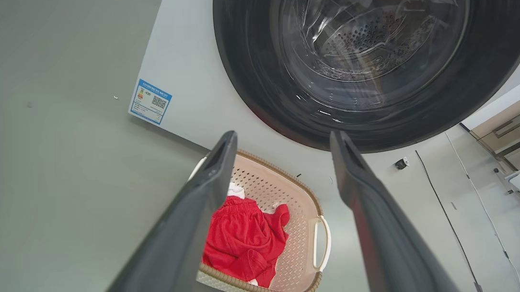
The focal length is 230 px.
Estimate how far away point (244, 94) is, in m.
0.43
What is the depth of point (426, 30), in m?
0.38
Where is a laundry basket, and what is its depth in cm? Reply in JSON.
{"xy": [303, 215], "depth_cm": 54.1}
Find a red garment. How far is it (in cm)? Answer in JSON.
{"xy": [240, 240], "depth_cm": 46.1}
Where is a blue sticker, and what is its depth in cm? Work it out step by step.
Position in the image: (149, 102)
Opposite edges: (134, 96), (166, 109)
Size in pixels = √((166 - 134)² + (109 - 96)²) = 35 px
Physical size ≈ 7.2 cm
Depth = focal length × physical size / size in pixels = 230 × 7.2 / 35 = 47.3 cm
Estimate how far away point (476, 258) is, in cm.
122.6
